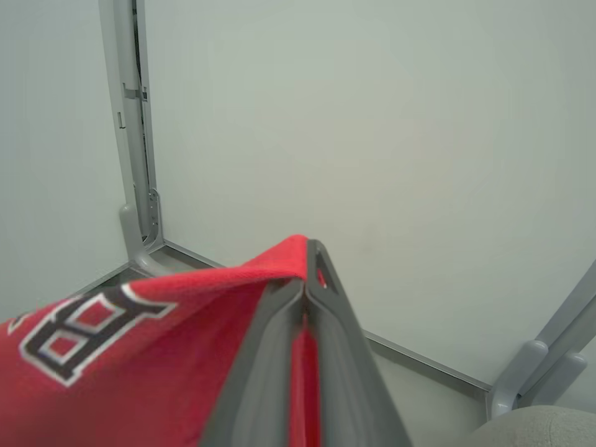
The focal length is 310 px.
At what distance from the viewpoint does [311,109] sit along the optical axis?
0.573 metres

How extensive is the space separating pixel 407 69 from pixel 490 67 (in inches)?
4.61

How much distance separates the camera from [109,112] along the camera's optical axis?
615 mm

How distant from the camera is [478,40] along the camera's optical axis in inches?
16.96

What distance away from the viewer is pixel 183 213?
83.8 centimetres

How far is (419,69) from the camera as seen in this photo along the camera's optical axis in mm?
477

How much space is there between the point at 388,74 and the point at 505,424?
0.524 meters

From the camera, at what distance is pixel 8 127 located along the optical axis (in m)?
0.467

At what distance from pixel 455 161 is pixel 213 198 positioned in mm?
545

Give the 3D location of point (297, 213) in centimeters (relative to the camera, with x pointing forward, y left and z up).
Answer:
(68.5, 0.1, 2.1)

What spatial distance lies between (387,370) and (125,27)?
37.43 inches

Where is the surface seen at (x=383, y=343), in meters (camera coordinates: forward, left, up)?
(0.724, -0.203, -0.286)

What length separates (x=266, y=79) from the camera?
58.3 cm

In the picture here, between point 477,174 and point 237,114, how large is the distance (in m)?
0.472

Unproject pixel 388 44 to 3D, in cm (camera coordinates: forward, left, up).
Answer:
(47.7, -14.4, 28.3)

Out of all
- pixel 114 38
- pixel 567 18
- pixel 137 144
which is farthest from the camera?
pixel 137 144

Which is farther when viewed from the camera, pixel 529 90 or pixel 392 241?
pixel 392 241

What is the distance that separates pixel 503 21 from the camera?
41.0 centimetres

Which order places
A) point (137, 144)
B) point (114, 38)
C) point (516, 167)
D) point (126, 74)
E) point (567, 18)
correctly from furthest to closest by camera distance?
point (137, 144)
point (126, 74)
point (114, 38)
point (516, 167)
point (567, 18)

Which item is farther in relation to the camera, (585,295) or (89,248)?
(89,248)

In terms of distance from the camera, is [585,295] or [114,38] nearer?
[585,295]

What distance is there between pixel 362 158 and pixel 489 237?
265 millimetres

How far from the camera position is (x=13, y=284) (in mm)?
554
